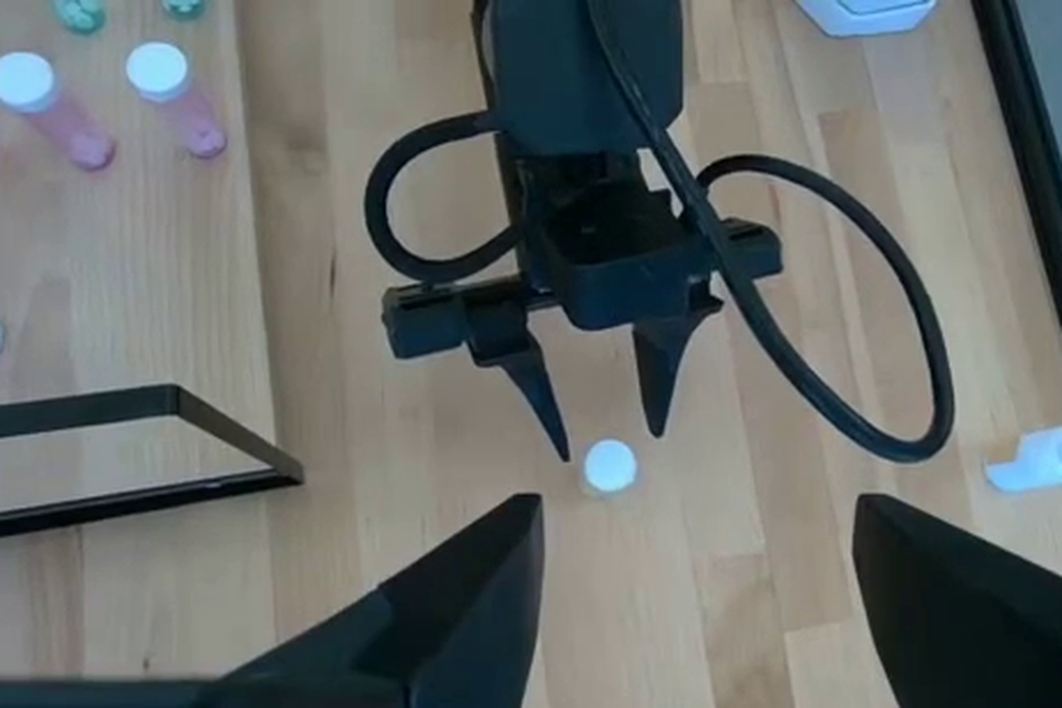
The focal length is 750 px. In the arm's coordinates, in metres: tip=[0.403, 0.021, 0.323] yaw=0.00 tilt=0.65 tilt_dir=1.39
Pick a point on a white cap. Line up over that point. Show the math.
White cap: pixel (24, 77)
Spot straight below the gripper: (555, 598)
Error right in the image ≈ -0.255 m
Error up in the image ≈ 0.223 m
Image right, in the arm's axes = (cos(yaw), sin(yaw)) = (cos(0.00), sin(0.00)) = (1.000, 0.000)
Image up, in the arm's axes = (-sin(yaw), cos(yaw)) = (0.000, 1.000)
Move = error right · image right + error up · image up = -0.255 · (1.000, 0.000) + 0.223 · (0.000, 1.000) = (-0.255, 0.223) m
New position = tip + move = (0.403, 0.021) + (-0.255, 0.223) = (0.148, 0.244) m
Distance to move = √((-0.255)² + 0.223²) = 0.339 m
Lined up to begin with (within 0.02 m)? 0.339 ≥ 0.02, so no
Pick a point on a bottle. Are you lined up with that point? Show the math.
Bottle: pixel (162, 79)
Spot straight below the gripper: (555, 598)
Error right in the image ≈ -0.199 m
Error up in the image ≈ 0.231 m
Image right, in the arm's axes = (cos(yaw), sin(yaw)) = (cos(0.00), sin(0.00)) = (1.000, 0.000)
Image up, in the arm's axes = (-sin(yaw), cos(yaw)) = (0.000, 1.000)
Move = error right · image right + error up · image up = -0.199 · (1.000, 0.000) + 0.231 · (0.000, 1.000) = (-0.199, 0.231) m
New position = tip + move = (0.403, 0.021) + (-0.199, 0.231) = (0.204, 0.252) m
Distance to move = √((-0.199)² + 0.231²) = 0.305 m
Lined up (within 0.02 m)? 0.305 ≥ 0.02, so no
